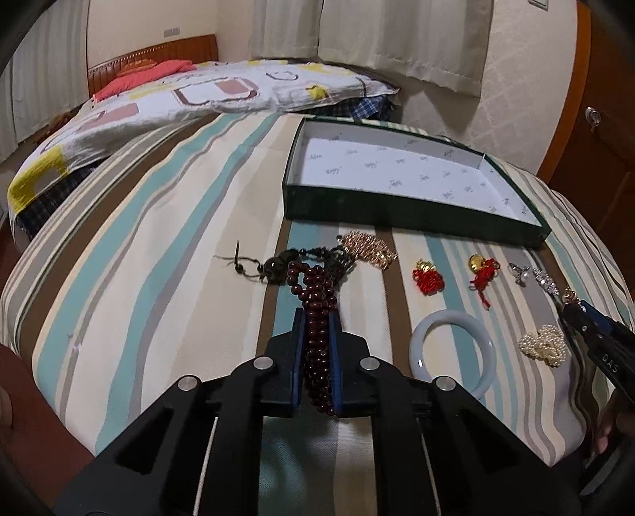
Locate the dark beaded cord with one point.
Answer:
[278,266]

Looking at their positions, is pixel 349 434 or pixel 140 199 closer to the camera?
pixel 349 434

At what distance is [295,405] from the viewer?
0.063m

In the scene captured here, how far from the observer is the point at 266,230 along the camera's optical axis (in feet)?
0.661

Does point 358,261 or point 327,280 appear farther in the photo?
point 358,261

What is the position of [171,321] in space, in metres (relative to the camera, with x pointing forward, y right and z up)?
(0.135, -0.095, -0.042)

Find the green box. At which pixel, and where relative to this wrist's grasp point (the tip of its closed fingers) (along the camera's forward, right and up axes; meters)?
[413, 206], offset (0.068, 0.083, 0.077)

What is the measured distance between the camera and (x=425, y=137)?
33.9cm

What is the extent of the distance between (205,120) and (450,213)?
508 mm

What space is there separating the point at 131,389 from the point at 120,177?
12.50 inches

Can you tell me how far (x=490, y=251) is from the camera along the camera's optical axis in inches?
8.31

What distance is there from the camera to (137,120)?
39.8 cm

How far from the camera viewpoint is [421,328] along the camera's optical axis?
143 mm

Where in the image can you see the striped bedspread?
[159,222]

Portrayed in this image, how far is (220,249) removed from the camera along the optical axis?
0.183 meters

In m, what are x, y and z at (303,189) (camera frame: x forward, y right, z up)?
(0.190, -0.012, 0.053)

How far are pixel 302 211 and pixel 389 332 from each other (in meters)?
0.121

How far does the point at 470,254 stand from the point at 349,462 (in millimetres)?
204

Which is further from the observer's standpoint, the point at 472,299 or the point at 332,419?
the point at 472,299

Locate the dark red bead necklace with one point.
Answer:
[316, 302]

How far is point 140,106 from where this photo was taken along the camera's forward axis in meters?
0.443
